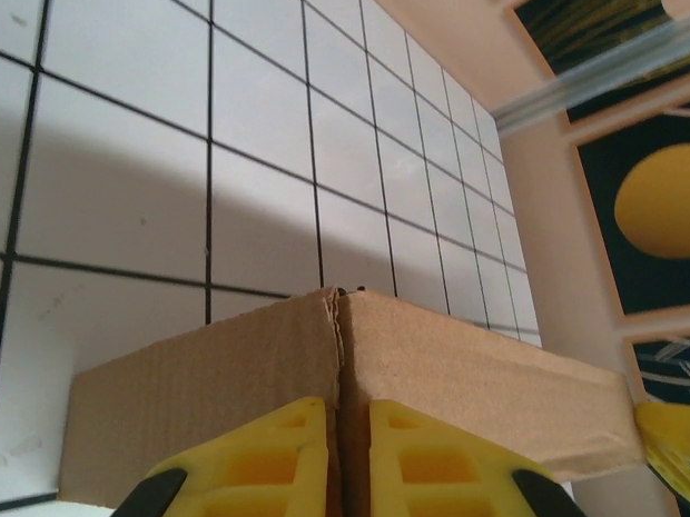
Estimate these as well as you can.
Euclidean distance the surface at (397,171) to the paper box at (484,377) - 0.363m
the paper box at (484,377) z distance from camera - 0.140m
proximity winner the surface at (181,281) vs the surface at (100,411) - The surface at (100,411)
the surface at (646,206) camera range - 0.699m
